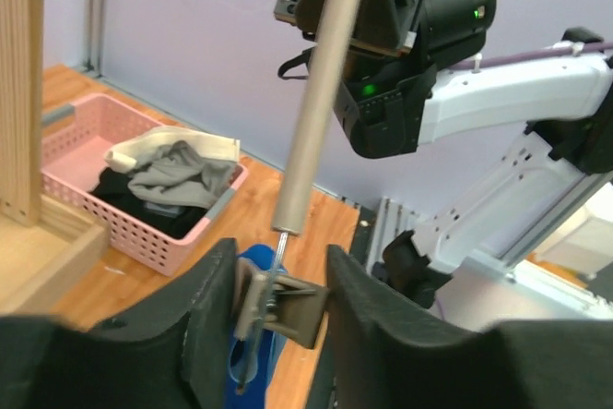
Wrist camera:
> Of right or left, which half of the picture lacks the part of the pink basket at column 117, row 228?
right
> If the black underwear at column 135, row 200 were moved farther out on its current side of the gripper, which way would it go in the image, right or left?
left
